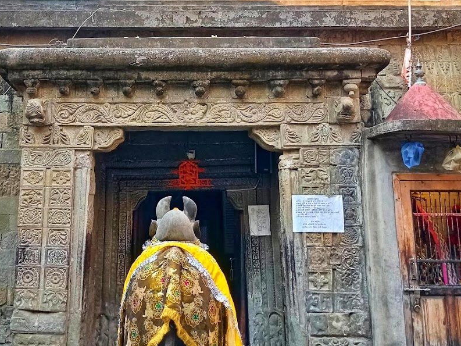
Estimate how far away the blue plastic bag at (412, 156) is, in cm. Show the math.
Opposite edges: (410, 141), (410, 168)
Actual span: about 28.2 cm
Apparent span = 168 - 141 = 27 px
Focal length: about 580 px
Distance from the camera = focal length * actual span / apparent span = 580 * 28.2 / 27 = 605.8 cm
